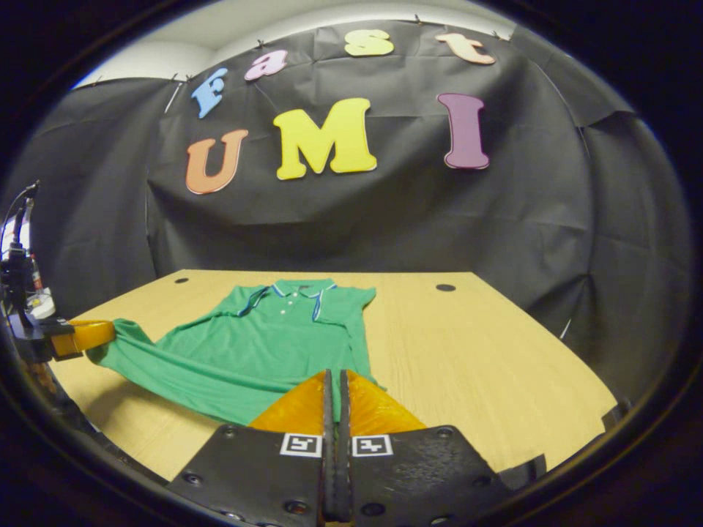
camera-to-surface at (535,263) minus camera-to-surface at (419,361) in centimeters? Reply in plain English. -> The camera's distance to the surface at (535,263) is greater than its distance to the surface at (419,361) by 37.1 cm.
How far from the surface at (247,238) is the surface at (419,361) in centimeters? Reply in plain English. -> The vector from the surface at (419,361) to the surface at (247,238) has a length of 68.5 cm.
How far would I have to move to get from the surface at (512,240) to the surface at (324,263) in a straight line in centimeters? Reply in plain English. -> Measured in 3D, the distance from the surface at (512,240) to the surface at (324,263) is 61.4 cm.
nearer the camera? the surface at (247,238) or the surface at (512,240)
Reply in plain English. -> In the comparison between the surface at (247,238) and the surface at (512,240), the closer to the camera is the surface at (512,240).
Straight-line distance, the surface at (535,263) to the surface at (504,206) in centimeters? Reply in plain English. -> The surface at (535,263) and the surface at (504,206) sit about 25.2 cm from each other.
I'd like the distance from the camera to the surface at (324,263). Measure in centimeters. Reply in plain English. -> Relative to the camera, the surface at (324,263) sits at a depth of 72.2 cm.
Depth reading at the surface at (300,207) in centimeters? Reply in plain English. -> From the lens, the surface at (300,207) is about 68.6 cm away.
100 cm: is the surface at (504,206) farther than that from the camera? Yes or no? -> No
